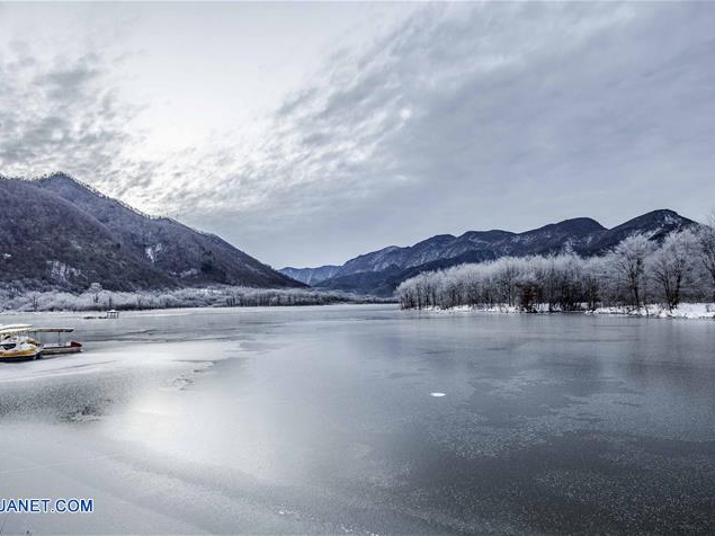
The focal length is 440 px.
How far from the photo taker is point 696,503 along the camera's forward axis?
245 inches

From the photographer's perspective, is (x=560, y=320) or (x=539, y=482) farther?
(x=560, y=320)

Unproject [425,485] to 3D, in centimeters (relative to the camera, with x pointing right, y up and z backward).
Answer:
(112, -356, -714)

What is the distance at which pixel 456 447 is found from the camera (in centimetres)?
900

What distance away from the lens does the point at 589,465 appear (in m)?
7.79

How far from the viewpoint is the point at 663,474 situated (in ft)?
23.9

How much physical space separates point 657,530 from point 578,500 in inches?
41.7

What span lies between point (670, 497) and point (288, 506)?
5.72 meters

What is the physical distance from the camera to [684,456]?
809cm

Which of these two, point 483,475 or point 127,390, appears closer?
point 483,475

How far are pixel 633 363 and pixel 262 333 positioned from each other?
107ft

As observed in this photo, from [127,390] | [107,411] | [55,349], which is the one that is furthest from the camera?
[55,349]

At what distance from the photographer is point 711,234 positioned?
6739cm

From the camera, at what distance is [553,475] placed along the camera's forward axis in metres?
7.37

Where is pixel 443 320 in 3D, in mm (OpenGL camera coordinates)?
(13308, -8097, -67312)

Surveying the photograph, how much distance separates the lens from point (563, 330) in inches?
1610

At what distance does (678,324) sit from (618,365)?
1312 inches

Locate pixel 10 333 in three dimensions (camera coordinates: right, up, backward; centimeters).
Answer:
(-2836, -541, -3668)

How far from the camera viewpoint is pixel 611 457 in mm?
8140

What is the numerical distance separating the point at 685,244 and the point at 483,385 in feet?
243

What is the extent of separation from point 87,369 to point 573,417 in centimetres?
2177

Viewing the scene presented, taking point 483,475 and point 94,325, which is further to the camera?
point 94,325

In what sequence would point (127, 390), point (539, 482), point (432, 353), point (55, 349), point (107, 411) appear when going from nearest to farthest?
point (539, 482) < point (107, 411) < point (127, 390) < point (432, 353) < point (55, 349)
